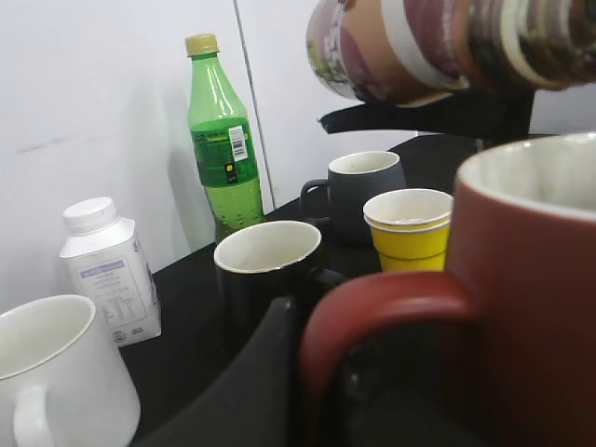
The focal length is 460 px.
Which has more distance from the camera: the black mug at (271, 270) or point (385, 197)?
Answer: Point (385, 197)
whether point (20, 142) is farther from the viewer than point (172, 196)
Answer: No
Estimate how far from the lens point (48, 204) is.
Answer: 43.1 centimetres
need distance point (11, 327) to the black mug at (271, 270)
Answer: 16.9 centimetres
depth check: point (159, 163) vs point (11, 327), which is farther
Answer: Point (159, 163)
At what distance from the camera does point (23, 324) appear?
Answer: 29.9 centimetres
